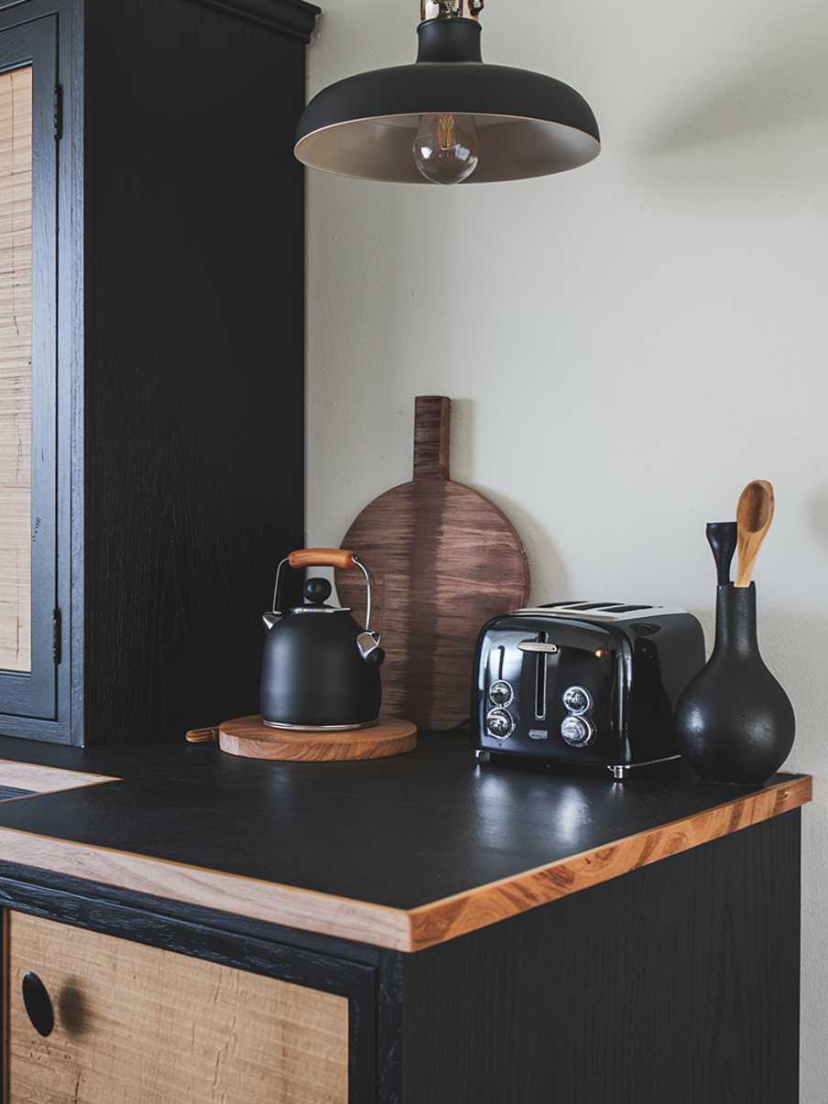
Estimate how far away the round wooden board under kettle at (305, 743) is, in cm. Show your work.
Edges: (217, 739), (417, 743)
Physical span across the line of sight ≈ 27.3 cm
Span in the image = √((417 - 217)² + (743 - 739)²) = 200 px
Focal length ≈ 1320 px
Distance from the camera = focal length × physical span / span in the image = 1320 × 27.3 / 200 = 180.2 cm
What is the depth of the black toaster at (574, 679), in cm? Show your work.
Edges: (474, 663), (705, 663)
Physical span across the line of sight ≈ 28.9 cm
Span in the image = 705 - 474 = 231 px
Distance from the camera = focal length × physical span / span in the image = 1320 × 28.9 / 231 = 165.1 cm
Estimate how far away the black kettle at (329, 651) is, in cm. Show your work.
Edges: (321, 548), (321, 732)
Physical span across the line of sight ≈ 25.6 cm
Span in the image = 732 - 548 = 184 px
Distance from the camera = focal length × physical span / span in the image = 1320 × 25.6 / 184 = 183.7 cm
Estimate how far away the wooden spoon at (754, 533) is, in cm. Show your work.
Edges: (754, 480), (748, 587)
Physical span across the line of sight ≈ 13.6 cm
Span in the image = √((754 - 748)² + (587 - 480)²) = 107 px
Distance from the camera = focal length × physical span / span in the image = 1320 × 13.6 / 107 = 167.8 cm
